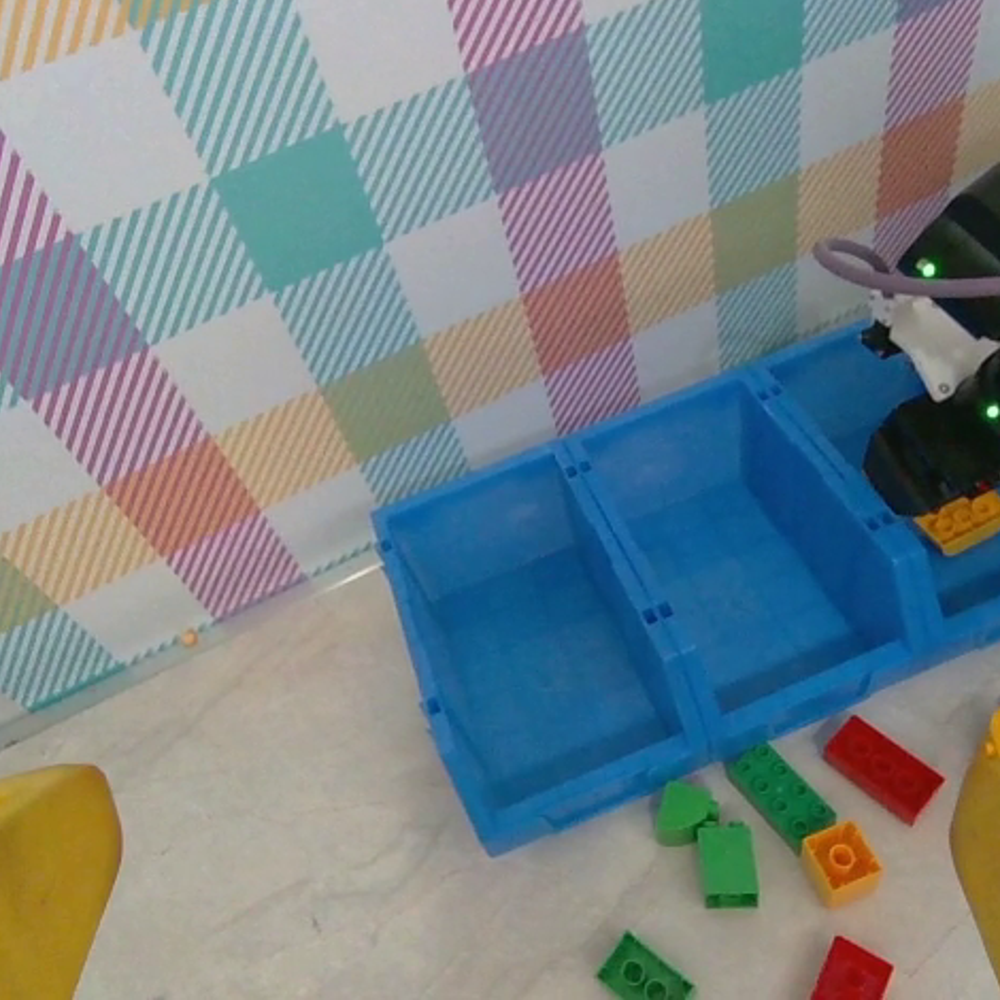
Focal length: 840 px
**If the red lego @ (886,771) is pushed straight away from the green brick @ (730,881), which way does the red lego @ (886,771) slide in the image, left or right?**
right

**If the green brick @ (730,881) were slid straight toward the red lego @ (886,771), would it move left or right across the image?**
right

